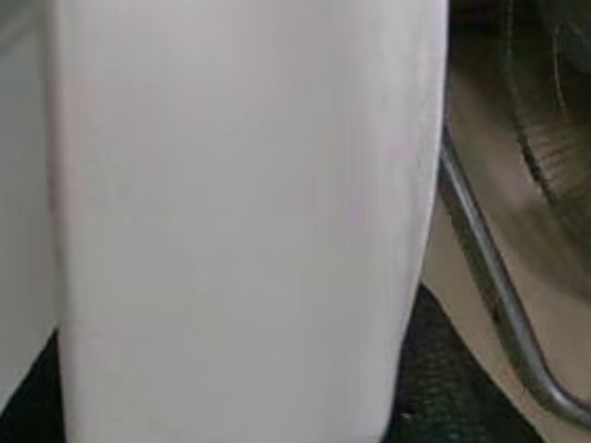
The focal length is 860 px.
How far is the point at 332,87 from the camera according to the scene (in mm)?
65

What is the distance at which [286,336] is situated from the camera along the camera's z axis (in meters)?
0.062

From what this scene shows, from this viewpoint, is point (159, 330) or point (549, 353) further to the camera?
point (549, 353)

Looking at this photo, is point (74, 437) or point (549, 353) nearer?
point (74, 437)

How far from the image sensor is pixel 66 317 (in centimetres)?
5.8

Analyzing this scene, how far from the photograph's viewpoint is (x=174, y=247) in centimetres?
6.0

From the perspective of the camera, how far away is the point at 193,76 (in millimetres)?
61

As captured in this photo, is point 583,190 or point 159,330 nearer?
point 159,330

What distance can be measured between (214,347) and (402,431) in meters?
0.017

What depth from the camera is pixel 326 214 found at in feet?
0.210

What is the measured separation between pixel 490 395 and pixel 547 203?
833 mm

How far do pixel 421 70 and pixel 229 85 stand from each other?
1.6 centimetres

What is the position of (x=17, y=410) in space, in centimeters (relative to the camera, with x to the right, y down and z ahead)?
(-2.5, 1.7, 7.3)

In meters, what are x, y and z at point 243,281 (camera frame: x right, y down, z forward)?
(-0.004, 0.004, 0.061)

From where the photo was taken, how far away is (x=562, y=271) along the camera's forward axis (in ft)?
2.797

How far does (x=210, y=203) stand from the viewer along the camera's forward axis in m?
0.061

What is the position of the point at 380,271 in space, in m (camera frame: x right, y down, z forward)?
(0.006, 0.004, 0.066)

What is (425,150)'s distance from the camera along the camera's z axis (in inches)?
2.72

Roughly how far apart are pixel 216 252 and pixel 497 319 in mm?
771
